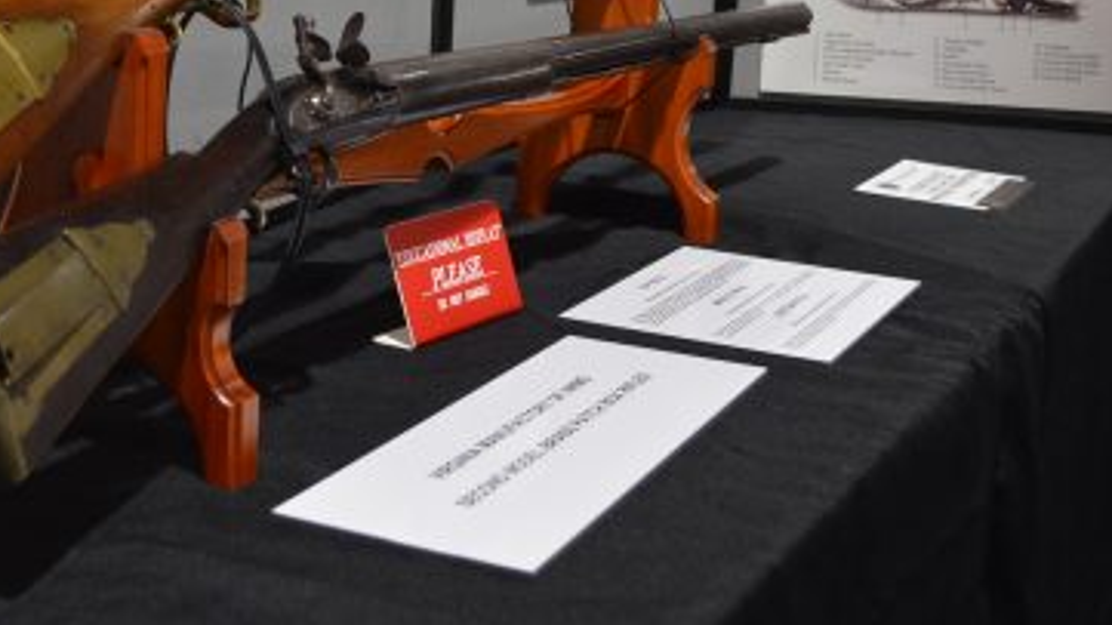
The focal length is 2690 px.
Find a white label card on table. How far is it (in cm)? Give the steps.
Position in the image: (525, 451)
Edges: (278, 512), (759, 370)
Apparent size = sqrt((759 - 278)**2 + (512 - 370)**2) = 502 px
True size ~ 37.7 cm
Depth = focal length * true size / apparent size = 2690 * 37.7 / 502 = 202.0 cm
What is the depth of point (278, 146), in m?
2.105
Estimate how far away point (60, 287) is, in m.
1.815
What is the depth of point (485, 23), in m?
3.518
